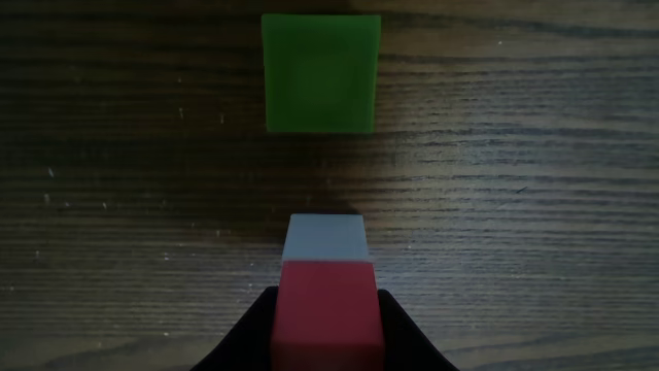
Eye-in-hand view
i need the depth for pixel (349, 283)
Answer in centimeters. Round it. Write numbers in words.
Eight centimetres.

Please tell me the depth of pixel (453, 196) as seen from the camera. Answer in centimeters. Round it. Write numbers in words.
Twelve centimetres.

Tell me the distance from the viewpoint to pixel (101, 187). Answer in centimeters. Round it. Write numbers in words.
Twelve centimetres.

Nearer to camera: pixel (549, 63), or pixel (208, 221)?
Pixel (549, 63).

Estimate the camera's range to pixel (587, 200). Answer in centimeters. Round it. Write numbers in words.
Twelve centimetres.

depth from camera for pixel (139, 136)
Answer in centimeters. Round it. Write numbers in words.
Eleven centimetres.

